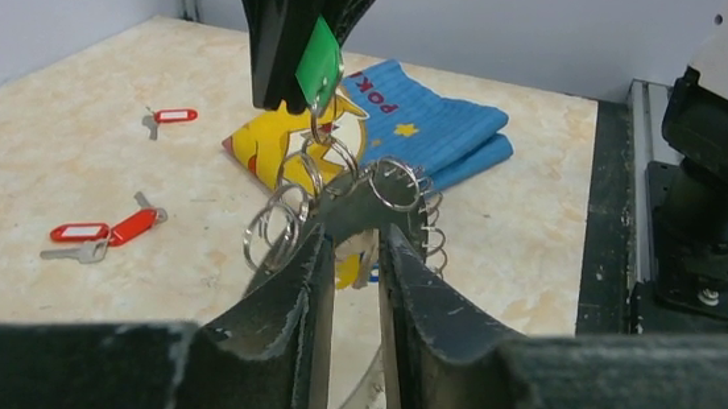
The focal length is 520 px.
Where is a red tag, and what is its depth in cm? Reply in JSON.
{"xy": [70, 232], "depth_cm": 43.2}
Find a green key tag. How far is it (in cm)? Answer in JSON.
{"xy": [318, 71], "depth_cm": 15.4}
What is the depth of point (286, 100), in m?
0.179
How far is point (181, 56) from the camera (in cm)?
73.8
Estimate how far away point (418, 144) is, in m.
0.509
